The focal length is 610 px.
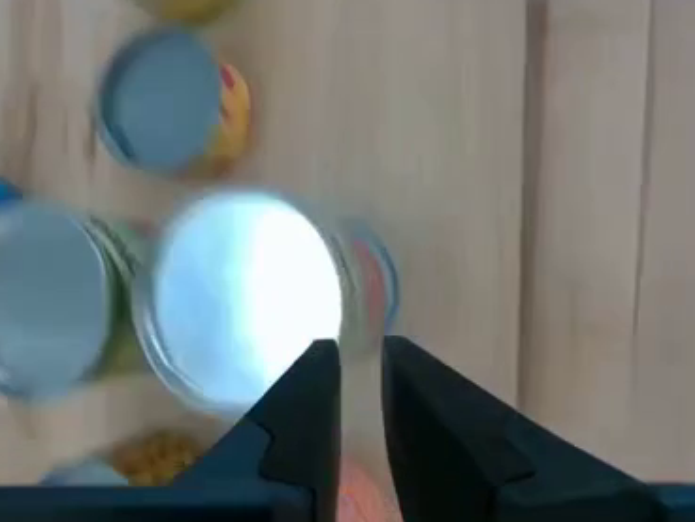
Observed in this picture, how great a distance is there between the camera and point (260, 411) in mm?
75

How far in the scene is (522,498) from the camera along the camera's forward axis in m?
0.057

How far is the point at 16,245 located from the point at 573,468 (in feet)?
0.641

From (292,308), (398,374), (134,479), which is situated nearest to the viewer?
(398,374)

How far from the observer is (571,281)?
0.960ft

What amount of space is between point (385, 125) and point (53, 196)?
0.210 m

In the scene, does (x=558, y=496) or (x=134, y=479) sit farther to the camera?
(x=134, y=479)

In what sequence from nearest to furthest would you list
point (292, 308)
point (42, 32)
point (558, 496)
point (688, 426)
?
point (558, 496) → point (292, 308) → point (688, 426) → point (42, 32)

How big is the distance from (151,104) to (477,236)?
16.4cm

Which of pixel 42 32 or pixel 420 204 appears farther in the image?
pixel 42 32

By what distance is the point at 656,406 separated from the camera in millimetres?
284

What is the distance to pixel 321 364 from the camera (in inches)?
3.66

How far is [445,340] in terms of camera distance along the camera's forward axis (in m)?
0.297

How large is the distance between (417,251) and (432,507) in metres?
0.230

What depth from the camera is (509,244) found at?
0.292m

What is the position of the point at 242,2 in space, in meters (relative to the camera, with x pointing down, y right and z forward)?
(-0.142, -0.058, 0.330)

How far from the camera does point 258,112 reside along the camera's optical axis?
0.328m

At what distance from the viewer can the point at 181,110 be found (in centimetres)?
26.4

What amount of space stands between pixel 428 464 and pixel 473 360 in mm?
219

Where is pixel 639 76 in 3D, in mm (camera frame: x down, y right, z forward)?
(-84, 132, 286)

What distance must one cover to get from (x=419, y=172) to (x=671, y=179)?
0.112 meters

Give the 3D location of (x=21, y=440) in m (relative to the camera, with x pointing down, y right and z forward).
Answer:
(0.113, -0.206, 0.369)

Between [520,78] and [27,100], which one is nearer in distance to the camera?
[520,78]
